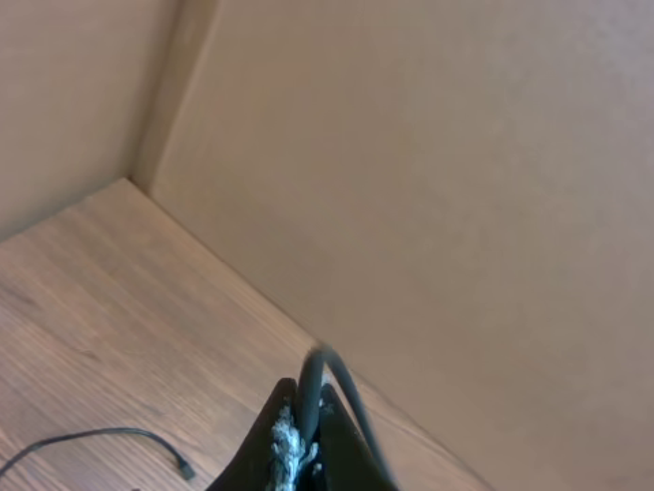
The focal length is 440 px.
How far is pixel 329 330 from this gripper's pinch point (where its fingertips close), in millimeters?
650

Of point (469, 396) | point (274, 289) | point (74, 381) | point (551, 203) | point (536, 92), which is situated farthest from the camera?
point (274, 289)

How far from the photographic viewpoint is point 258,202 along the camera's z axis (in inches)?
26.29

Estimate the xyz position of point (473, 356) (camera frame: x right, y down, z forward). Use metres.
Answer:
(0.207, 0.157, 0.632)

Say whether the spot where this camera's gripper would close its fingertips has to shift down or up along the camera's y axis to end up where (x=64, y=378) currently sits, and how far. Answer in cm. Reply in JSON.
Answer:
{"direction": "down", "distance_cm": 13.1}

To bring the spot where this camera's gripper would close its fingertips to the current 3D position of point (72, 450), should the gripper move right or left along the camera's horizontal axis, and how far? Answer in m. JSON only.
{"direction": "left", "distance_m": 0.289}

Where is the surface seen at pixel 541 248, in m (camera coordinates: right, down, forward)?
(0.246, 0.004, 0.514)

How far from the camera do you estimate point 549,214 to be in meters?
0.493

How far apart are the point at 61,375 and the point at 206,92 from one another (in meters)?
0.416

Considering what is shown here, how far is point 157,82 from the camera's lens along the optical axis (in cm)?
64.1

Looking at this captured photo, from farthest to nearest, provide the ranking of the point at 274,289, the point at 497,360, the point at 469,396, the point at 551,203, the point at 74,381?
the point at 274,289 > the point at 469,396 > the point at 497,360 > the point at 74,381 > the point at 551,203

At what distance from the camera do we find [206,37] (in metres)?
0.572

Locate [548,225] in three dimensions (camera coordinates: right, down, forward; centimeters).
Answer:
(24.6, -2.2, 49.9)

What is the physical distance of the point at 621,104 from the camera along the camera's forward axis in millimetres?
422

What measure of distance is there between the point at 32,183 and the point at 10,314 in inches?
6.97

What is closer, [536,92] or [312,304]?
[536,92]

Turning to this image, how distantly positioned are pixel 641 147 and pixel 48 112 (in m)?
0.649

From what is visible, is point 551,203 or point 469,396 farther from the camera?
point 469,396

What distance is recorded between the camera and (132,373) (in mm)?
579

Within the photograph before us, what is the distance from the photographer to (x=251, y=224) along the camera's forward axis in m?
0.696

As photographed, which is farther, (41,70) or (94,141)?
(94,141)

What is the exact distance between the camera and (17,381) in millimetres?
508

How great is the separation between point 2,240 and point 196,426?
37.2 cm

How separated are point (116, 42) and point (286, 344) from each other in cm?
49.3

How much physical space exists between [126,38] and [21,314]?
0.376 metres

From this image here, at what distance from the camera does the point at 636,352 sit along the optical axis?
1.723 feet

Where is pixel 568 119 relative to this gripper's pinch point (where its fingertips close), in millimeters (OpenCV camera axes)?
(245, -159, 351)
